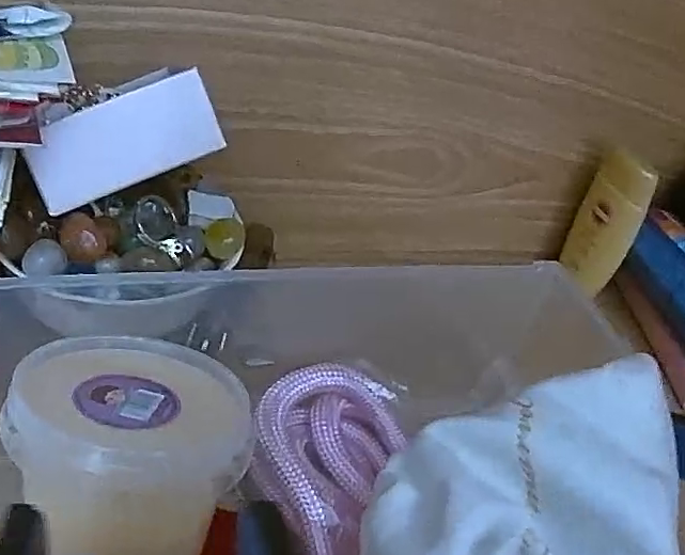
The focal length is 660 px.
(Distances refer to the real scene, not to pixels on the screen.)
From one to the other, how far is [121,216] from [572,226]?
0.317 metres

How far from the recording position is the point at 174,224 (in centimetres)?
25.5

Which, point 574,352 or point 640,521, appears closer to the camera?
point 640,521

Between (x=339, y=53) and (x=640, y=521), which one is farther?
(x=339, y=53)

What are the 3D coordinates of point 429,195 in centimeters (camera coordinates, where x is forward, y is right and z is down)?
(39.6, 5.4, -4.9)

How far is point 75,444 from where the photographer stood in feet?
0.461

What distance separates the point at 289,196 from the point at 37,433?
235mm

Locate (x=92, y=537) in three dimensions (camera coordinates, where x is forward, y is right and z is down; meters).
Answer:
(0.142, -0.059, 0.063)

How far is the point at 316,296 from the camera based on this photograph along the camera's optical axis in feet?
0.772

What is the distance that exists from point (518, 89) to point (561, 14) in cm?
5.4

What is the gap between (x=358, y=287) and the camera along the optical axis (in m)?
0.240

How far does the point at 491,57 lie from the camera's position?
13.94 inches

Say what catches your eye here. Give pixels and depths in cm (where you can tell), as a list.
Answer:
- pink cord [316,437]
- white box [126,137]: 22.6 cm
- lidded cream tub [120,457]: 14.3 cm
- white cloth pouch [519,501]: 15.1 cm

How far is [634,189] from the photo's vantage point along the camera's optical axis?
39.2 cm

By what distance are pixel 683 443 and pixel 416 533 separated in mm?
87

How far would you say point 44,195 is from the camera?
0.725ft

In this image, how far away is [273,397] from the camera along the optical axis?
236mm

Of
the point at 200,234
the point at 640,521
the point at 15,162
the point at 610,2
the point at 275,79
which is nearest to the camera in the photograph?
the point at 640,521
